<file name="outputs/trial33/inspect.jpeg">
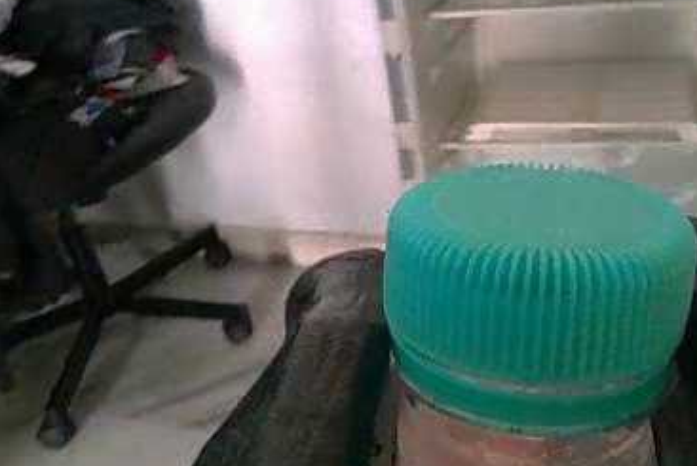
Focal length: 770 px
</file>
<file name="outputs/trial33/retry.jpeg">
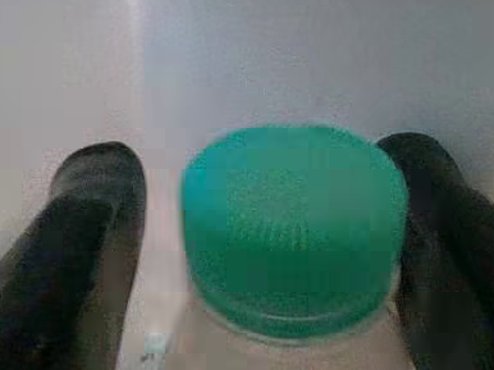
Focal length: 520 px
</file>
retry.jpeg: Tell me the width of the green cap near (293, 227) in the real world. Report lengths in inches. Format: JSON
{"answer_in": 1.2}
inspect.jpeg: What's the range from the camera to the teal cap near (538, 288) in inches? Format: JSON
{"answer_in": 2.5}
